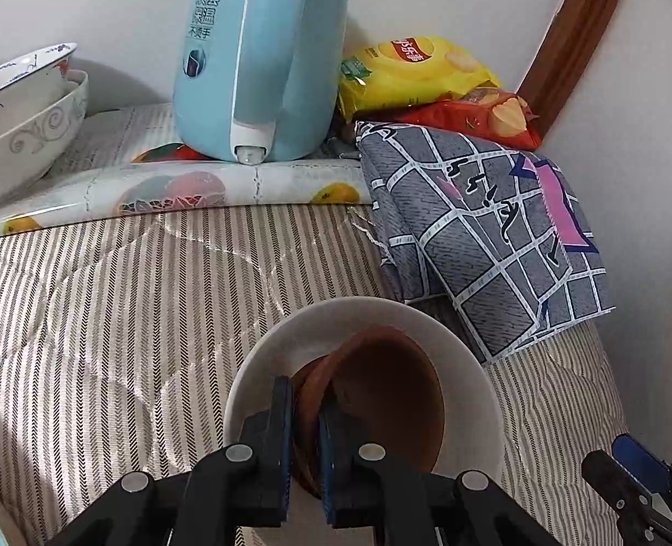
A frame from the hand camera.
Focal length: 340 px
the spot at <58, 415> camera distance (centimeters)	12.2
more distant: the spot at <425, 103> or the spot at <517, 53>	spot at <517, 53>
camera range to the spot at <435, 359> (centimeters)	15.2
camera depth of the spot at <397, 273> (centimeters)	23.3
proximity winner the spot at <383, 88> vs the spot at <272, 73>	spot at <272, 73>
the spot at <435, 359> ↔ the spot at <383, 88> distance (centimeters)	25.2
